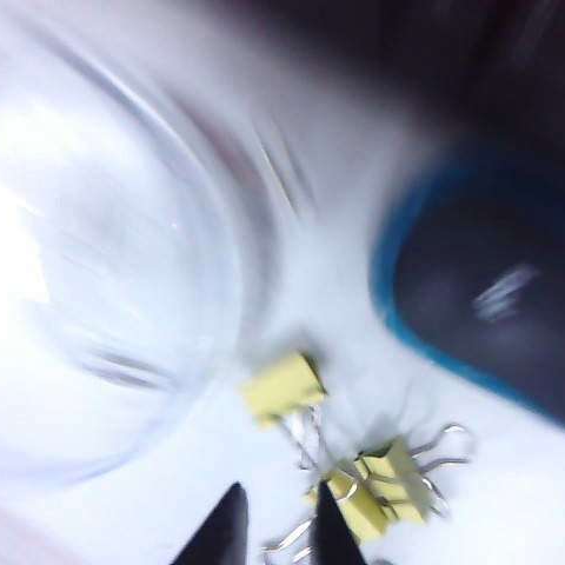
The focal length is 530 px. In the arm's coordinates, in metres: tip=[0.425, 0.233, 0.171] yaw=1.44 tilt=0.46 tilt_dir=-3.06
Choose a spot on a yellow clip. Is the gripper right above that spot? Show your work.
Yellow clip: at (288, 387)
Going straight down, the gripper lands at: (334, 370)
Gap right in the picture ≈ -0.014 m
Gap up in the picture ≈ -0.006 m
Picture right, in the arm's axes = (cos(yaw), sin(yaw)) = (cos(1.44), sin(1.44)) = (0.130, 0.991)
Picture up, in the arm's axes = (-sin(yaw), cos(yaw)) = (-0.991, 0.130)
Move = gap right × picture right + gap up × picture up = -0.014 × (0.130, 0.991) + (-0.006) × (-0.991, 0.130) = (0.004, -0.015) m
Goal = tip + move = (0.425, 0.233) + (0.004, -0.015) = (0.429, 0.218) m
Distance to move = √(0.004² + (-0.015)²) = 0.016 m
Lined up (within 0.02 m)? 0.016 < 0.02, so yes
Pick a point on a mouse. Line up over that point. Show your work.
Mouse: at (532, 293)
Going straight down, the gripper lands at: (334, 370)
Gap right in the picture ≈ 0.050 m
Gap up in the picture ≈ 0.032 m
Picture right, in the arm's axes = (cos(yaw), sin(yaw)) = (cos(1.44), sin(1.44)) = (0.130, 0.991)
Picture up, in the arm's axes = (-sin(yaw), cos(yaw)) = (-0.991, 0.130)
Move = gap right × picture right + gap up × picture up = 0.050 × (0.130, 0.991) + 0.032 × (-0.991, 0.130) = (-0.025, 0.054) m
Goal = tip + move = (0.425, 0.233) + (-0.025, 0.054) = (0.400, 0.287) m
Distance to move = √((-0.025)² + 0.054²) = 0.060 m
Lined up before moving (within 0.02 m)? 0.060 ≥ 0.02, so no
